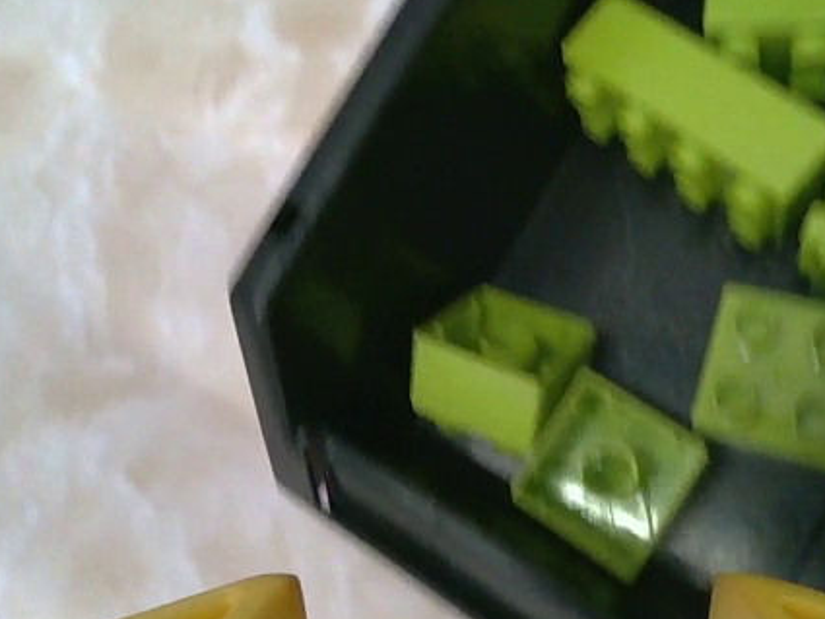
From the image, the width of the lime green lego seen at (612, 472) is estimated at 3.3 cm.
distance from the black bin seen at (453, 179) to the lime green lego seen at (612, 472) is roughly 7.3 cm
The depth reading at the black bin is 16.9 cm.
